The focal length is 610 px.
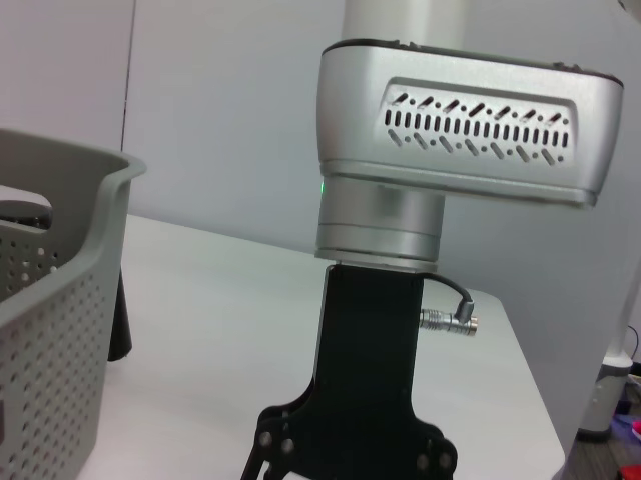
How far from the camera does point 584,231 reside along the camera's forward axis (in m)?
0.856

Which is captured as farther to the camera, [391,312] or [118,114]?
[118,114]

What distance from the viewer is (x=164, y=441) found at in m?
0.416

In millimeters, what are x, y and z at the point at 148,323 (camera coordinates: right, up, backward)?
(-156, -75, -579)

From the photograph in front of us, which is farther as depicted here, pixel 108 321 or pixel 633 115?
pixel 633 115

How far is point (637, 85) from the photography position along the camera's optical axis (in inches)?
31.37

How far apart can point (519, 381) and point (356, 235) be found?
423 mm

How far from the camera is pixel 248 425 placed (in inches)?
17.72

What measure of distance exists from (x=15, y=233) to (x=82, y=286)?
0.403ft

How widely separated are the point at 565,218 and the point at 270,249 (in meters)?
0.412

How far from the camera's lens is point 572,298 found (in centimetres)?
88.5

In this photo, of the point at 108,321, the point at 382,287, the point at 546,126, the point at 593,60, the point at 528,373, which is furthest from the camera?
the point at 593,60

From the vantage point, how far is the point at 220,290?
687 millimetres

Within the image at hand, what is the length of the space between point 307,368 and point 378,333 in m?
0.291

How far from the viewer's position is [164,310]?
612 millimetres

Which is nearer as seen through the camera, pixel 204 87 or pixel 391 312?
pixel 391 312

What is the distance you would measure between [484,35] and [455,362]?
437 mm

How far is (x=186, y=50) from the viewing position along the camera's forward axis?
0.846 meters

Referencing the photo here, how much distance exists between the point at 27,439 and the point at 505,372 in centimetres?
47.6

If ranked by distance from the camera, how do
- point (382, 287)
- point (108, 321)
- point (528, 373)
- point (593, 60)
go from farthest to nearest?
point (593, 60) → point (528, 373) → point (108, 321) → point (382, 287)

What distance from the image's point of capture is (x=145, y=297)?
24.93 inches

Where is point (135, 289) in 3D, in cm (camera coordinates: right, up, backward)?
(-18.9, -4.8, -64.9)

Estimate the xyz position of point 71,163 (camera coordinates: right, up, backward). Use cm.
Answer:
(-15.0, 5.0, -38.0)
